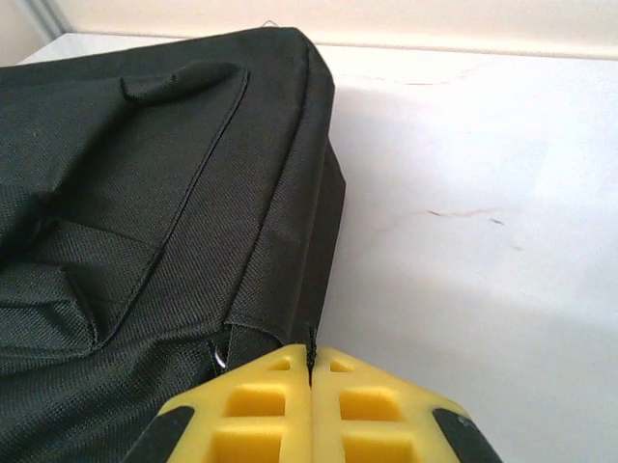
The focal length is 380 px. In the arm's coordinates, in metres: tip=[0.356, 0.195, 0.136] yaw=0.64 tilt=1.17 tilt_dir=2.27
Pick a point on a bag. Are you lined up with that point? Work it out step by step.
Bag: pixel (172, 185)
Where the gripper would land if it went straight down: (346, 457)
Error right in the image ≈ -0.064 m
Error up in the image ≈ 0.087 m
Image right, in the arm's axes = (cos(yaw), sin(yaw)) = (cos(0.64), sin(0.64)) = (0.802, 0.597)
Image up, in the arm's axes = (-sin(yaw), cos(yaw)) = (-0.597, 0.802)
Move = error right × image right + error up × image up = -0.064 × (0.802, 0.597) + 0.087 × (-0.597, 0.802) = (-0.103, 0.032) m
Goal = tip + move = (0.356, 0.195) + (-0.103, 0.032) = (0.253, 0.227) m
Length of the move = √((-0.103)² + 0.032²) = 0.108 m
Lined up (within 0.02 m)? 0.108 ≥ 0.02, so no
